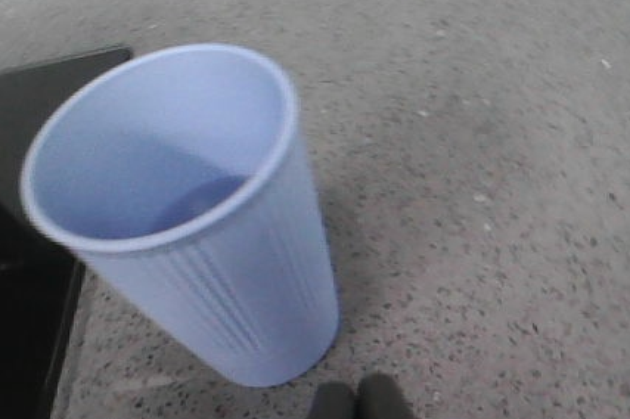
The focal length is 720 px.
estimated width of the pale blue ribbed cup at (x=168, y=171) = 10.6cm
